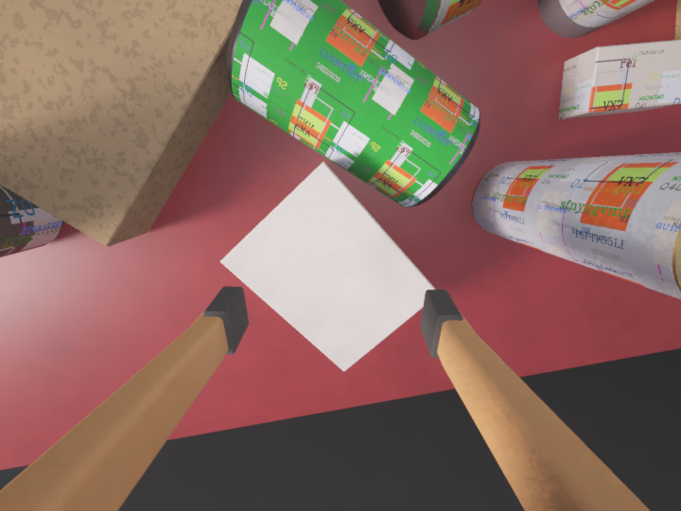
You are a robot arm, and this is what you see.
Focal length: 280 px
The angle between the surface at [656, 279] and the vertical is 1 deg.
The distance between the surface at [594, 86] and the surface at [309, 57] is 0.18 metres.
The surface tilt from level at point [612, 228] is 90 deg.
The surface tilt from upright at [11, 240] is 1 deg.
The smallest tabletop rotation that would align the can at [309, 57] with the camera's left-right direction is 31 deg.
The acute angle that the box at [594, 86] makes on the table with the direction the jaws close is 6 deg.
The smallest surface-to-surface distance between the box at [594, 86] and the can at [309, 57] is 0.08 metres.
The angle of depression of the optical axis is 73 deg.
